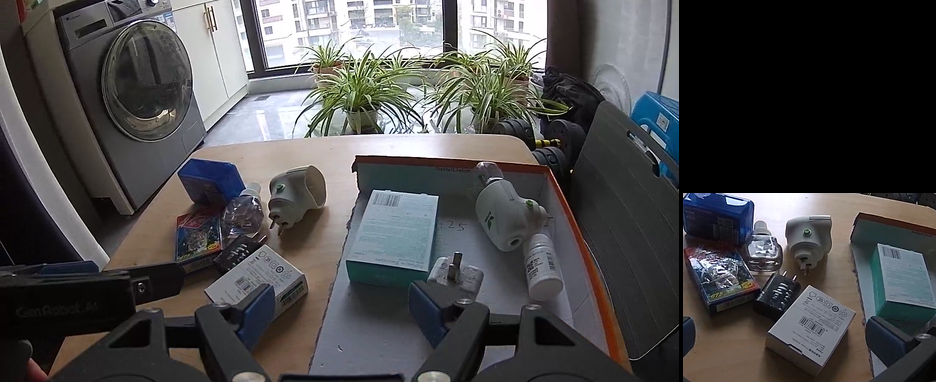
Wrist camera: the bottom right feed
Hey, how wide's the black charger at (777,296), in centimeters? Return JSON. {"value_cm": 3.3}
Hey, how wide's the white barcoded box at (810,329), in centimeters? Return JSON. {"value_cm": 5.7}
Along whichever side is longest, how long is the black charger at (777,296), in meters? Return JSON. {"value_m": 0.048}
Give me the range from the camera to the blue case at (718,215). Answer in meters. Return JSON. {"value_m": 0.313}
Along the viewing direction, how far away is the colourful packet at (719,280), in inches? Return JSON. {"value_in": 10.9}
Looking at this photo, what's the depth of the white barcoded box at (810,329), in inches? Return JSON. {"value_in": 9.5}
